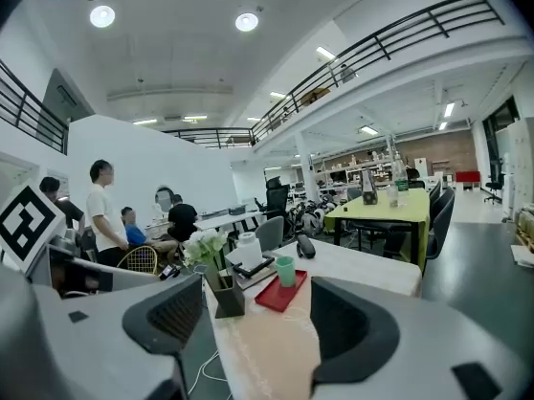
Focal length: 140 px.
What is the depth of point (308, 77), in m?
2.774
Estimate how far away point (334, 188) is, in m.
3.158
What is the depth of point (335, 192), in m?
3.587
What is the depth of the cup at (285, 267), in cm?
47.0
